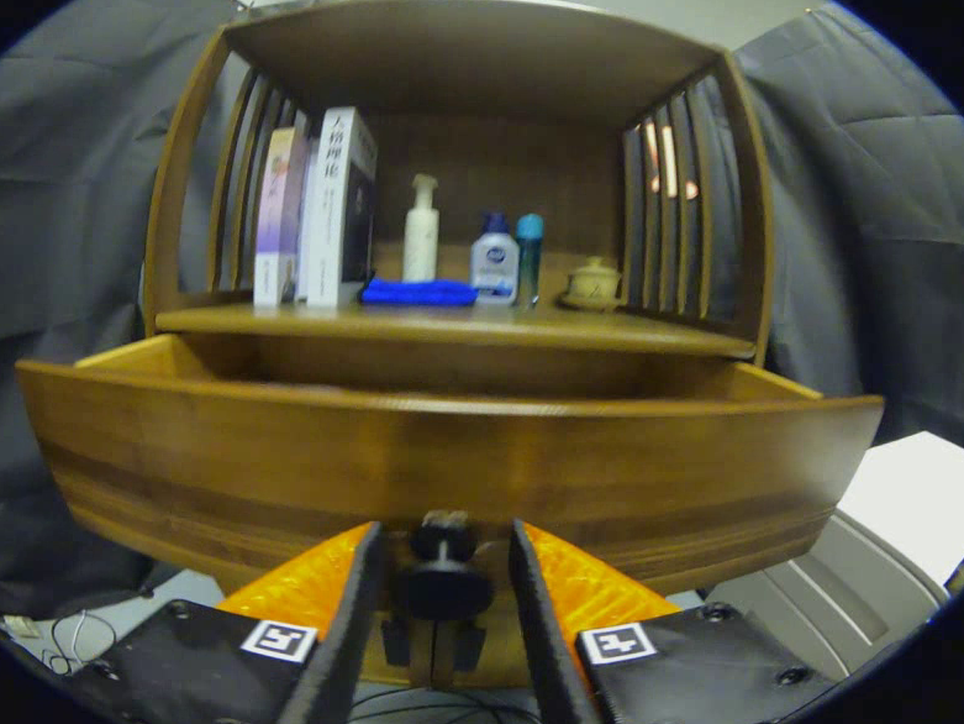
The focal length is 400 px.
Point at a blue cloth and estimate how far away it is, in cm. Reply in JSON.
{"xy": [444, 293], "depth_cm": 47.2}
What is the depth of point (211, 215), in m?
0.36
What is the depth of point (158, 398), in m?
0.13
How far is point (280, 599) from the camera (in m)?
0.08
